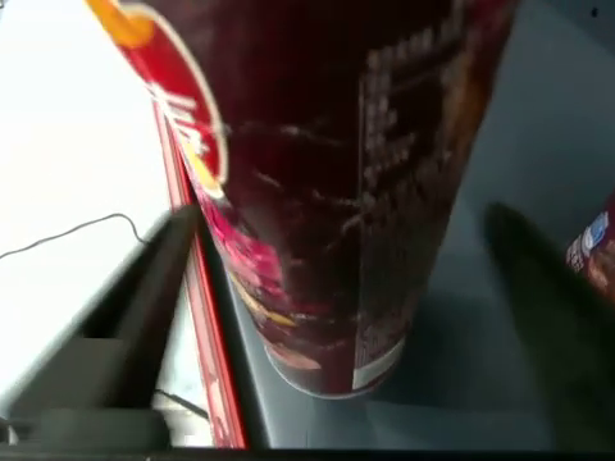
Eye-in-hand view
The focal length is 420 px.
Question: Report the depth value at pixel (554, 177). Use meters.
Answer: 0.225 m

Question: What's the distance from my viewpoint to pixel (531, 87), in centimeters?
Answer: 26.4 cm

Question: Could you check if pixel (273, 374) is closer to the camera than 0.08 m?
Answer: No

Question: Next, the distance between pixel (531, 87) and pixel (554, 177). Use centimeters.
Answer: 7.3 cm

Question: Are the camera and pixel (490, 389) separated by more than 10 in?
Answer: No

